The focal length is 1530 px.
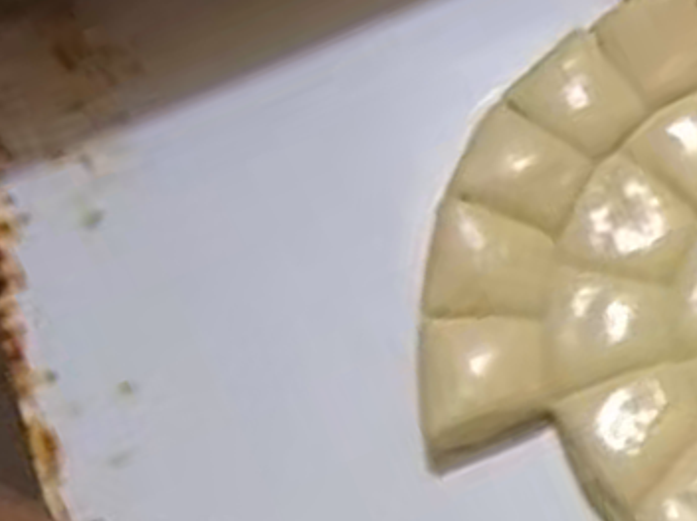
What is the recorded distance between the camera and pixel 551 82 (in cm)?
61.8

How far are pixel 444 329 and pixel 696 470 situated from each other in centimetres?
11.4

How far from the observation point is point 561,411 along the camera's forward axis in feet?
1.911

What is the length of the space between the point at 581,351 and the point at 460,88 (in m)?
0.124

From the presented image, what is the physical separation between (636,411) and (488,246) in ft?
0.302

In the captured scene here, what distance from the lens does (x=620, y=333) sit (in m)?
0.588

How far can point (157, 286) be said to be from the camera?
75.4 centimetres

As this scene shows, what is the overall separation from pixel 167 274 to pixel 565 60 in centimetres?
23.5

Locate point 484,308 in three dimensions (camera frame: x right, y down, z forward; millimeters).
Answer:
(54, 19, 605)

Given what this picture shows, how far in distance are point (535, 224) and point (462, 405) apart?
79 millimetres

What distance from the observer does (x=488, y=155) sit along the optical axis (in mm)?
623

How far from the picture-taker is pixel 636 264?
59.7 cm

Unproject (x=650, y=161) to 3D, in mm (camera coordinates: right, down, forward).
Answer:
(120, -40, 604)

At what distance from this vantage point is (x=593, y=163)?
0.610m

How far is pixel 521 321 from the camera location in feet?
1.964

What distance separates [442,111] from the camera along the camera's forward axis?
64.0 cm

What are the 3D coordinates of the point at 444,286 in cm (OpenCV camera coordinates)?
(3.8, 1.0, 61.3)
